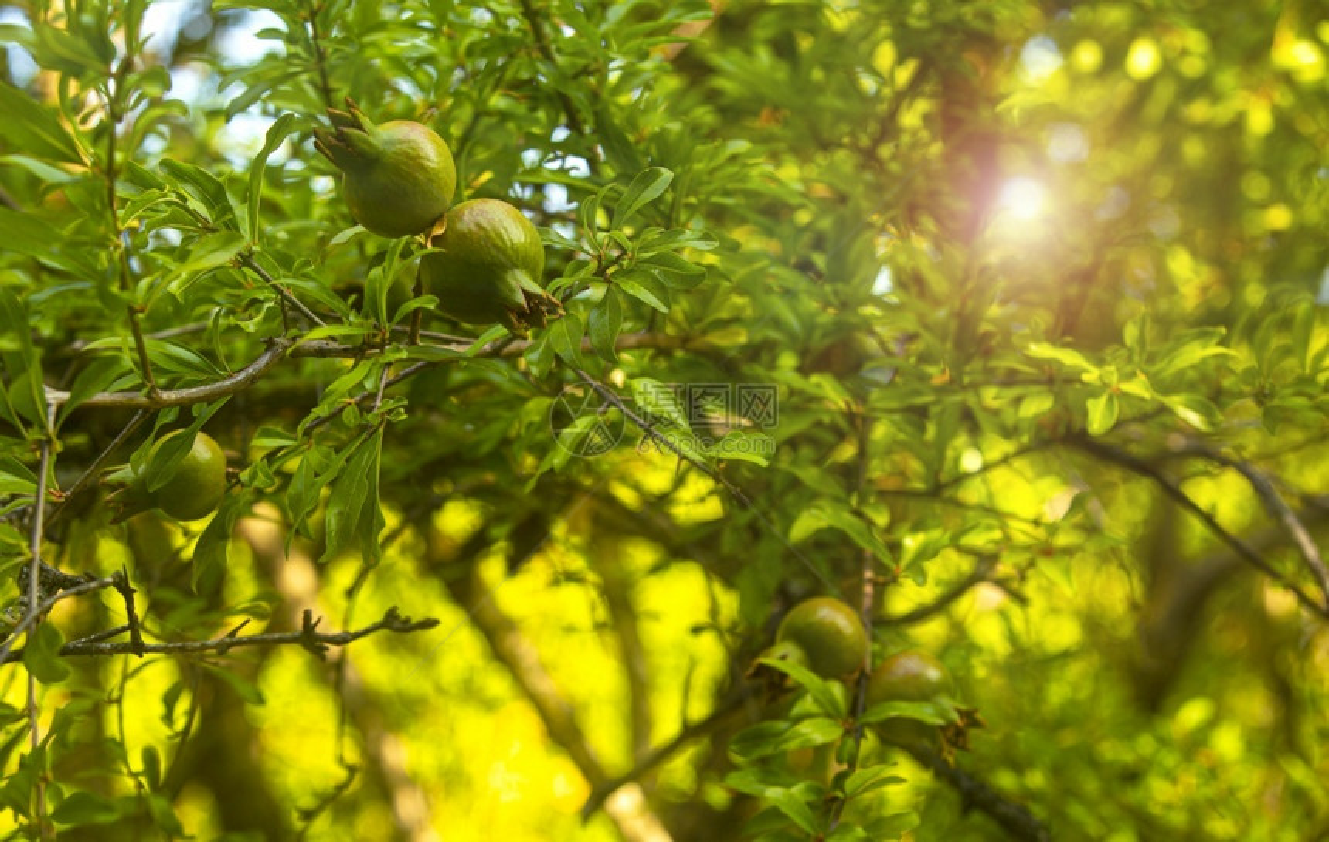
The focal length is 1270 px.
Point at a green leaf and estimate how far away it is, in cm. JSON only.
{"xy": [356, 502], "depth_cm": 52.7}
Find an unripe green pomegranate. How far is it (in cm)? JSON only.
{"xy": [390, 172], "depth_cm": 52.0}
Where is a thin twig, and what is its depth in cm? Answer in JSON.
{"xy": [37, 611], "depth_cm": 46.5}
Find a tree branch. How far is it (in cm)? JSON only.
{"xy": [186, 393], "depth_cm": 47.5}
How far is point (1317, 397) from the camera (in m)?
0.730
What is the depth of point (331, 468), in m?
0.529
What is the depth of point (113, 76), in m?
0.452
